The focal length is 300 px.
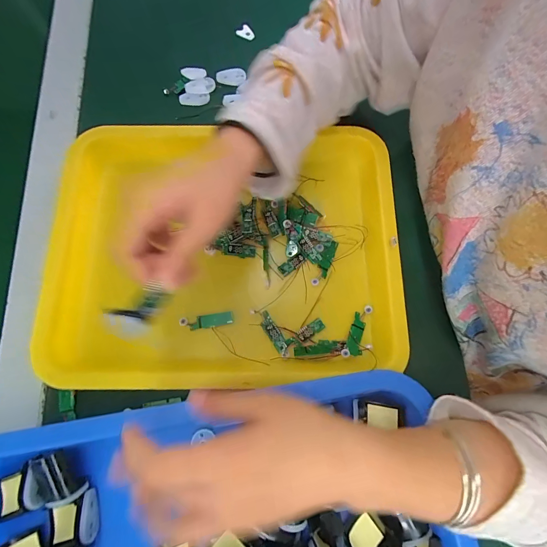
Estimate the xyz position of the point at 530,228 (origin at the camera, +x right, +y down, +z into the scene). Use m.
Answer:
(0.162, -0.028, 0.191)

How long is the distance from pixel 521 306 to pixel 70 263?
0.39 m

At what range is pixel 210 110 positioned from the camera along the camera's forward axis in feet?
1.18

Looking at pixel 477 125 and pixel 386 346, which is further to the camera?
pixel 386 346

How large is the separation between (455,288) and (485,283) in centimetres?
3.2

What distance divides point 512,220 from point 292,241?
0.18m

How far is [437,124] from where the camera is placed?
0.856 feet

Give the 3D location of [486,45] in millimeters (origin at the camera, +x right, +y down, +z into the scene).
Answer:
(137, -147, 195)

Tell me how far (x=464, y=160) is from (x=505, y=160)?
24 mm

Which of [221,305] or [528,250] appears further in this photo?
[221,305]

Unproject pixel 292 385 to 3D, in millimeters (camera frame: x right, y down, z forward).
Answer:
(15, 93, 251)

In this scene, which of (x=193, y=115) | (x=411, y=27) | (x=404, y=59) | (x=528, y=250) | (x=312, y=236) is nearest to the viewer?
(x=528, y=250)

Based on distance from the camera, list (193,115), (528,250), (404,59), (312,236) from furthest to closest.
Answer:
1. (193,115)
2. (312,236)
3. (404,59)
4. (528,250)

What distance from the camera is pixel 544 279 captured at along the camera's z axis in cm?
19.5

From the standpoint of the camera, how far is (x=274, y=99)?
238 mm

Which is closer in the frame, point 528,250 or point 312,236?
point 528,250

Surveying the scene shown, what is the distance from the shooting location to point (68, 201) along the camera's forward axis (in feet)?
1.01

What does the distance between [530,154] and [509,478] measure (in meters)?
0.20

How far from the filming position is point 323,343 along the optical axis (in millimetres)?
293

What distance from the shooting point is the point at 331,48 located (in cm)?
25.8

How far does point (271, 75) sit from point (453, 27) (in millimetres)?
130

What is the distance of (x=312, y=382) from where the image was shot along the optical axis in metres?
0.25

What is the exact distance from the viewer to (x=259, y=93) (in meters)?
0.24
